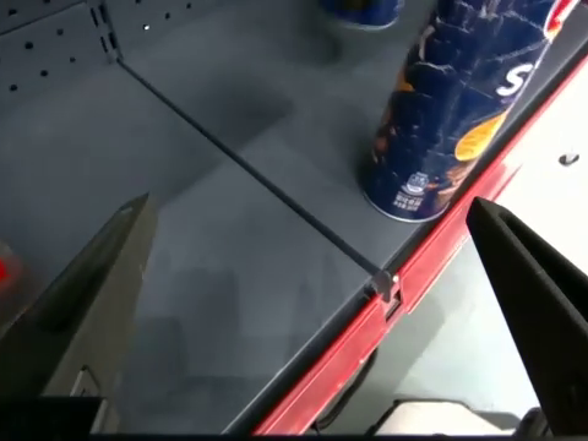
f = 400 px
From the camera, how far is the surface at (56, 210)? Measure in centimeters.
Close to 26.9 centimeters.
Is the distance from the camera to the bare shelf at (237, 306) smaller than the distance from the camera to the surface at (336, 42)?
Yes
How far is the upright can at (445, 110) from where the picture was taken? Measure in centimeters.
Roughly 21.4 centimeters.
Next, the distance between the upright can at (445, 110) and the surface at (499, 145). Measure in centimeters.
~15.6 centimeters
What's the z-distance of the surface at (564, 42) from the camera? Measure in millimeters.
The surface at (564, 42) sits about 434 millimeters away.
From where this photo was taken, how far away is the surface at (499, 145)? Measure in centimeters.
34.0 centimeters from the camera.
